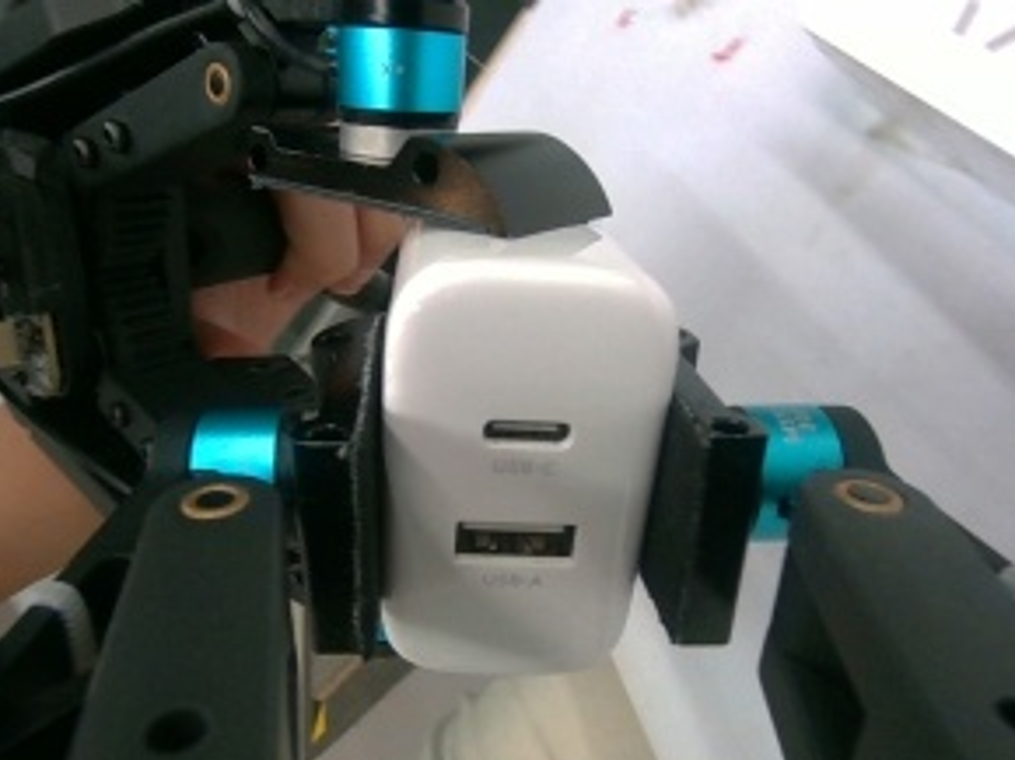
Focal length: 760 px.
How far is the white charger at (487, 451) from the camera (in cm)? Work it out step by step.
True size ≈ 2.7 cm
Endpoints: (386, 451), (656, 451)
Size in the image = 656 - 386 = 270 px
Distance from the camera = focal length * true size / size in the image = 760 * 2.7 / 270 = 7.6 cm
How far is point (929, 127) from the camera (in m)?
0.168
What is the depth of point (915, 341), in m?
0.167
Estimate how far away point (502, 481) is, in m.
0.079
